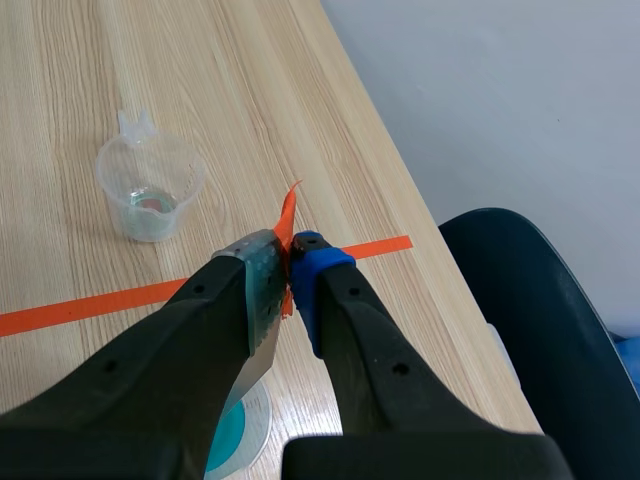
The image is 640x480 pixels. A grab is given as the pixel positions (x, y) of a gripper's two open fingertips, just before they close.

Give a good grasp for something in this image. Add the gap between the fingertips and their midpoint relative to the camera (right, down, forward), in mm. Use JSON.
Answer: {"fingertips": [[102, 236], [136, 195]], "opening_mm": 52, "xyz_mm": [-189, -21, 358]}

